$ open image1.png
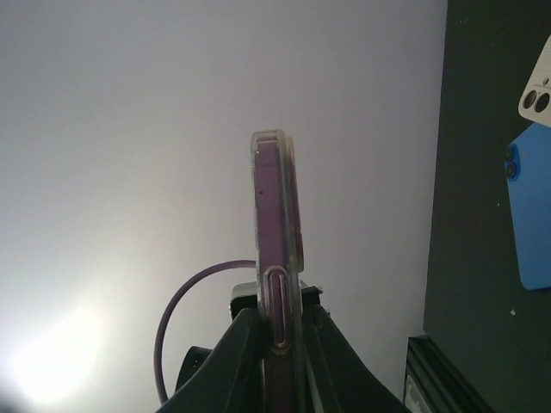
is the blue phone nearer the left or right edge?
Right.
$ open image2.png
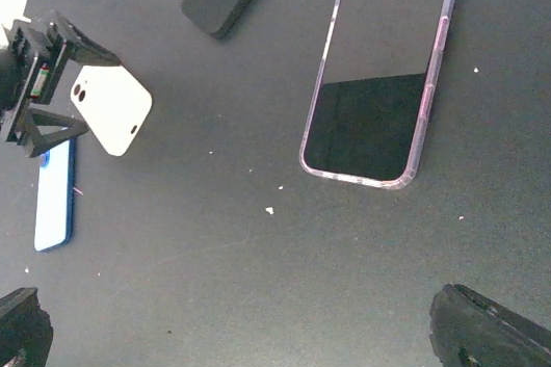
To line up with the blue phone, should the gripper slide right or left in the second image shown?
Left.
